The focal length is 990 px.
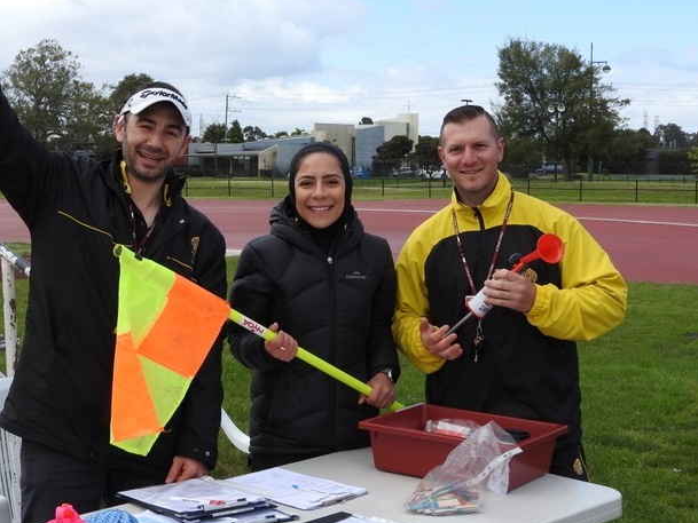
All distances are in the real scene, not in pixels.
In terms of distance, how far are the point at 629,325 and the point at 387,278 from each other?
7.47m

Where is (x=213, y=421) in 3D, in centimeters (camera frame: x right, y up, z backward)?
(-44, -52, -323)

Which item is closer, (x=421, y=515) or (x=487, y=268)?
(x=421, y=515)

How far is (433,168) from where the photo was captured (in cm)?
6049

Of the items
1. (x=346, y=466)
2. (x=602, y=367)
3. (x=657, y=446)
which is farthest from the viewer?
(x=602, y=367)

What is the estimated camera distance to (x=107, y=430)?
3.10 metres

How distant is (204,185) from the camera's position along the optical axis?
49423 mm

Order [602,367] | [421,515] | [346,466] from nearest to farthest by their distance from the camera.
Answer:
[421,515] → [346,466] → [602,367]

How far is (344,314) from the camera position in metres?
3.35

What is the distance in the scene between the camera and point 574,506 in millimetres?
2786

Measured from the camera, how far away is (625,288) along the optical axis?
3450 mm

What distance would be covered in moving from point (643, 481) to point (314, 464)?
330cm

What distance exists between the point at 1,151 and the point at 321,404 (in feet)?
4.31

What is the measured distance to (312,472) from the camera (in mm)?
3115

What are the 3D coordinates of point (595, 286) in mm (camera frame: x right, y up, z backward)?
(819, -84, -3336)

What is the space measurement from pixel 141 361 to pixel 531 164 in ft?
217

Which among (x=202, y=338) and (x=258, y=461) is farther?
(x=258, y=461)

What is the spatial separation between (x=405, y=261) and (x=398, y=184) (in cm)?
4732

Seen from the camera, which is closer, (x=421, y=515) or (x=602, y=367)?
(x=421, y=515)

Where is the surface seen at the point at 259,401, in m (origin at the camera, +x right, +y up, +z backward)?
(-0.31, -0.48, -3.40)

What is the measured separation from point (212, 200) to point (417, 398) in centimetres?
3059

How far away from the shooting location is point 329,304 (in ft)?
10.9

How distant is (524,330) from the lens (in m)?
3.40
